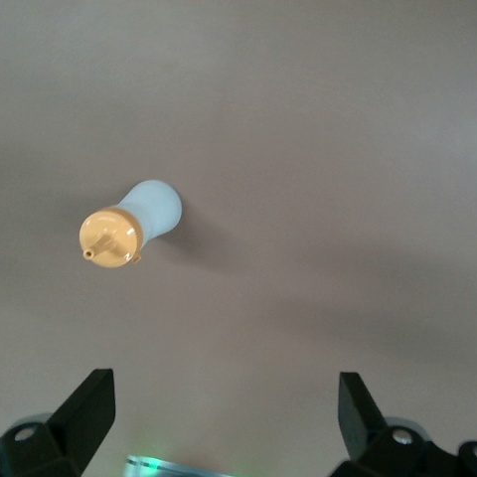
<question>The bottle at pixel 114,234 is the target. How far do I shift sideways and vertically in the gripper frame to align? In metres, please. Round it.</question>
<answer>left: 0.11 metres, then up: 0.04 metres</answer>
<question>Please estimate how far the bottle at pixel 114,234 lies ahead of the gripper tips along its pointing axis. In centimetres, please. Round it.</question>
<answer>~18 centimetres</answer>
